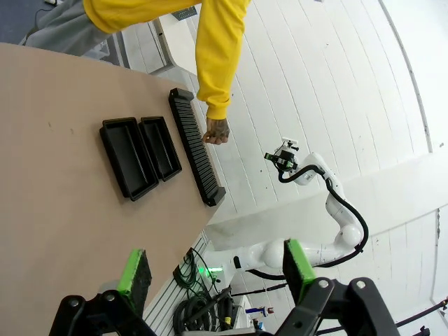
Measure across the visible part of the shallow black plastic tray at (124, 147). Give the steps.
Actual span ≈ 19.0 cm
Opposite edges: (115, 119), (143, 195)
Span in the image = √((143 − 115)² + (195 − 119)²) = 81 px
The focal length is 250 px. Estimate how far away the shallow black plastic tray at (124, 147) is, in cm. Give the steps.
Distance = focal length × actual span ÷ span in the image = 250 × 19.0 ÷ 81 = 58.6 cm
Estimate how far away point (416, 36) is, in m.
1.595
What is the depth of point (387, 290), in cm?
203.5
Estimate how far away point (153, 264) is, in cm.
57.2
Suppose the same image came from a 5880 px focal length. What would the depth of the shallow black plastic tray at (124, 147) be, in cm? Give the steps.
Distance = focal length × actual span ÷ span in the image = 5880 × 19.0 ÷ 81 = 1379.3 cm
